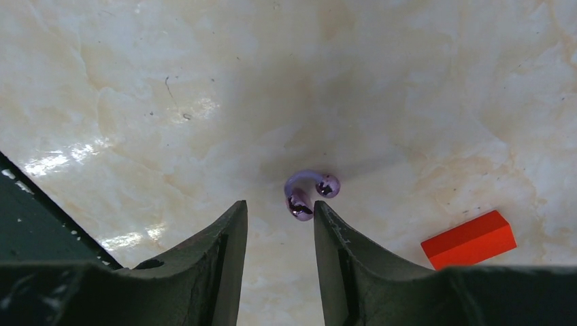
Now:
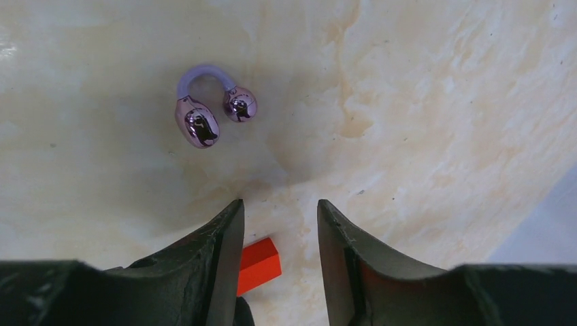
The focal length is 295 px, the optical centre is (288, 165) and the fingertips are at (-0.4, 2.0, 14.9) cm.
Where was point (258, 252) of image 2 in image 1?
[482, 225]
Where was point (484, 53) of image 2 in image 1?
out of view
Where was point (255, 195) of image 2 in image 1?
[474, 169]
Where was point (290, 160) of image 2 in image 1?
[509, 131]
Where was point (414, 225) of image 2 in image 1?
out of view
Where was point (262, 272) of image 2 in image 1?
[490, 244]
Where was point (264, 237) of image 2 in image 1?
[490, 210]
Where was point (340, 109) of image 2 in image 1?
[566, 65]
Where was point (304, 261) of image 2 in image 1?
[544, 236]
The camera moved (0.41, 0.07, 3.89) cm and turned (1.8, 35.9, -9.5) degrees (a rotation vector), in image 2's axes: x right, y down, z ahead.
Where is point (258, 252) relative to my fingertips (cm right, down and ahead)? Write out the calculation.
In image 1: (482, 225)
Lens distortion: small
With the camera's turn undone = (482, 225) rotated by (-1.8, -35.9, 9.5) degrees = (265, 237)
Shift in y = 237 - 252 = -15 px
Pixels from centre = 237 - 165 = 72 px
Depth = (focal length × move down - pixels from centre × move ahead) / shift = (295 × 0.07 - 72 × 3.89) / (-15) = (20.65 - 280.08) / (-15) = -259.43 / (-15) = 17.3 cm
Right of the camera = (x - centre x) × depth / focal length = (258 - 288) × 17.3 / 295 = -1.8 cm
Down from the camera = (y - centre y) × depth / focal length = (252 - 165) × 17.3 / 295 = 5.1 cm
Offset = (right, down, depth) - fingertips = (-1.8, 5.1, 17.3) - (-0.4, 2.0, 14.9) = (-1.4, 3.1, 2.4) cm
Is that point where the fingertips would close? no
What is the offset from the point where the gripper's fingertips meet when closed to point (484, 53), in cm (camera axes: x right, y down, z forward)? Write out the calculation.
In image 1: out of view, so can't triangulate
Depth by eye ≈ 16.8 cm
Right of the camera = (x - centre x) × depth / focal length = (484 - 288) × 16.8 / 295 = 11.2 cm
Down from the camera = (y - centre y) × depth / focal length = (53 - 165) × 16.8 / 295 = -6.4 cm
Offset = (right, down, depth) - fingertips = (11.2, -6.4, 16.8) - (-0.4, 2.0, 14.9) = (11.6, -8.4, 1.9) cm
Is that point where the fingertips would close? no
